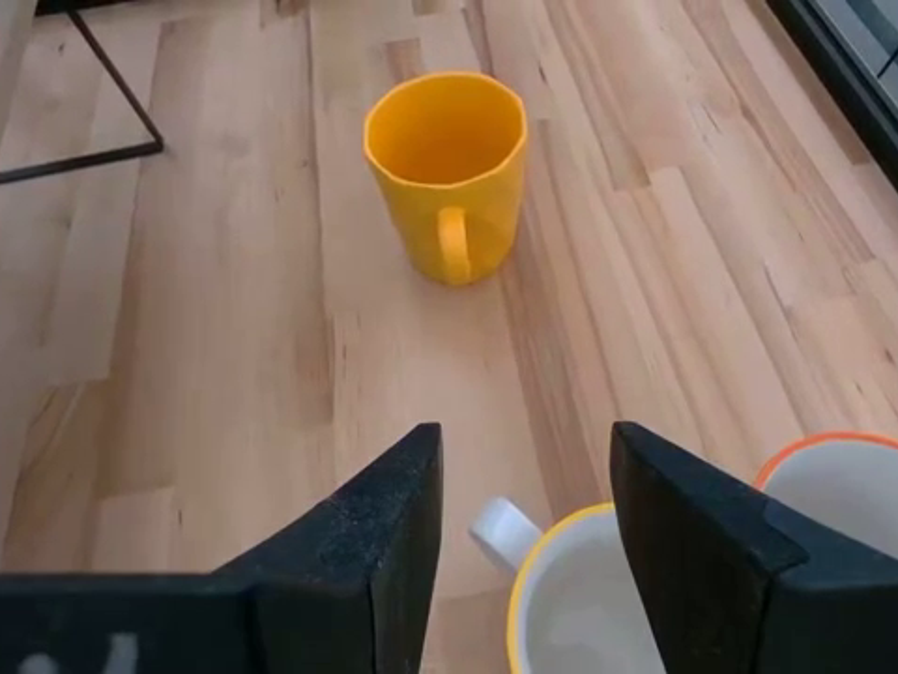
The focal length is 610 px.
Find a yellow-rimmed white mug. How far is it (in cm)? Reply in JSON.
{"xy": [579, 630], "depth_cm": 25.0}
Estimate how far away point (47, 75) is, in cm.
53.3
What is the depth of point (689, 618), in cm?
7.7
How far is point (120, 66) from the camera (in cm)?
53.3
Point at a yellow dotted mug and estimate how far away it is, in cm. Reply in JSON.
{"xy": [446, 124], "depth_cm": 36.1}
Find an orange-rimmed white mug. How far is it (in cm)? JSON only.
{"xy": [857, 480], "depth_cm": 22.6}
